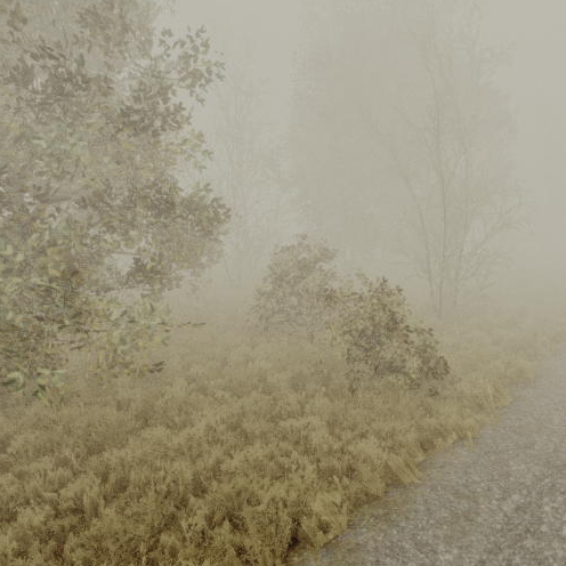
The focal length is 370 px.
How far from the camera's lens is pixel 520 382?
7719 mm

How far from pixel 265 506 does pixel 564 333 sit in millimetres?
11340

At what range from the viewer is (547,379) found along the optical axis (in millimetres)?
7633

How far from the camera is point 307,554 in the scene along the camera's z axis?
12.8 ft

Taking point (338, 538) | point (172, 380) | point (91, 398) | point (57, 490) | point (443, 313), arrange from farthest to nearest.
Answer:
point (443, 313), point (172, 380), point (91, 398), point (57, 490), point (338, 538)

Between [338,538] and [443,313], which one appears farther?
[443,313]

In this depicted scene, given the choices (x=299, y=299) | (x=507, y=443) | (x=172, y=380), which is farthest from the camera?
(x=299, y=299)

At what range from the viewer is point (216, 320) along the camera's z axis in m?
12.8

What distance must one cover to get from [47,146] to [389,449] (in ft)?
26.2

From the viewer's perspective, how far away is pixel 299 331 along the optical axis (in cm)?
1124

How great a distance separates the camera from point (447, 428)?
5.73 meters

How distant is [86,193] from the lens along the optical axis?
11.9 metres

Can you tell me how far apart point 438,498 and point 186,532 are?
3071 mm

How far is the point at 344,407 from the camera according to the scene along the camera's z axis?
21.3 feet

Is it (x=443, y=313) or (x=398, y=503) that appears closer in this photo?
(x=398, y=503)

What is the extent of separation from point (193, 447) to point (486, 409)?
16.8ft

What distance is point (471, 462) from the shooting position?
4933 mm

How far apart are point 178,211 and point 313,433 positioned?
4416 millimetres

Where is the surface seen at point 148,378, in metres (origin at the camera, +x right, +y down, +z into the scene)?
(-3.26, 2.33, 8.58)

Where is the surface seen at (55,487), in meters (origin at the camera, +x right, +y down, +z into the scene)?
(-3.25, 2.93, 4.90)

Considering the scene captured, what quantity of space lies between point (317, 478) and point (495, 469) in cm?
241

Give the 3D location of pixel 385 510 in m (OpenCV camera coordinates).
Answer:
(1.21, 2.73, 4.24)
